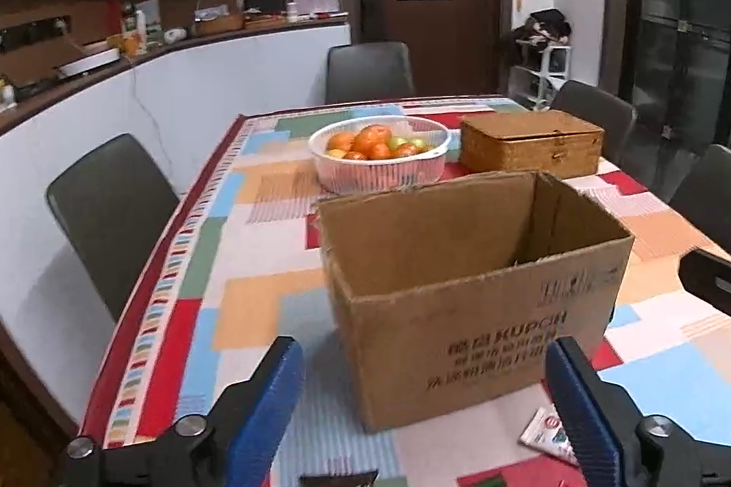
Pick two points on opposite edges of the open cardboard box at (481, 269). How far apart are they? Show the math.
Actual size ≈ 20.7 cm
Edge pixels: (459, 179), (512, 391)
Size in pixels = √((512 - 459)² + (391 - 179)²) = 219 px
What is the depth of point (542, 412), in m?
0.340
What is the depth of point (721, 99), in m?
1.311
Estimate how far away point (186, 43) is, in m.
1.686
